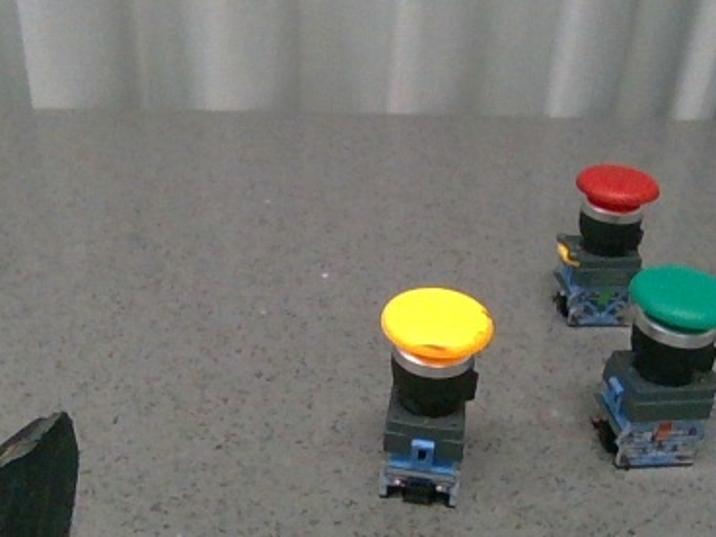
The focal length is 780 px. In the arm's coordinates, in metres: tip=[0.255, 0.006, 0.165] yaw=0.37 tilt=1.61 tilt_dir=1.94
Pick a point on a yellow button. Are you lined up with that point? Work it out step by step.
Yellow button: pixel (434, 392)
Spot straight below the gripper: below the image
Gap right in the image ≈ 0.034 m
Gap up in the image ≈ 0.134 m
Image right, in the arm's axes = (cos(yaw), sin(yaw)) = (cos(0.37), sin(0.37)) = (0.932, 0.362)
Image up, in the arm's axes = (-sin(yaw), cos(yaw)) = (-0.362, 0.932)
Move = gap right × image right + gap up × image up = 0.034 × (0.932, 0.362) + 0.134 × (-0.362, 0.932) = (-0.017, 0.137) m
New position = tip + move = (0.255, 0.006) + (-0.017, 0.137) = (0.238, 0.143) m
Distance to move = √((-0.017)² + 0.137²) = 0.138 m
Lined up (within 0.02 m)? 0.138 ≥ 0.02, so no
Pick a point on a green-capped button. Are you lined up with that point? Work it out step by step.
Green-capped button: pixel (668, 362)
Spot straight below the gripper: below the image
Gap right in the image ≈ 0.124 m
Gap up in the image ≈ 0.154 m
Image right, in the arm's axes = (cos(yaw), sin(yaw)) = (cos(0.37), sin(0.37)) = (0.932, 0.362)
Image up, in the arm's axes = (-sin(yaw), cos(yaw)) = (-0.362, 0.932)
Move = gap right × image right + gap up × image up = 0.124 × (0.932, 0.362) + 0.154 × (-0.362, 0.932) = (0.060, 0.188) m
New position = tip + move = (0.255, 0.006) + (0.060, 0.188) = (0.315, 0.194) m
Distance to move = √(0.060² + 0.188²) = 0.197 m
Lined up (within 0.02 m)? 0.197 ≥ 0.02, so no
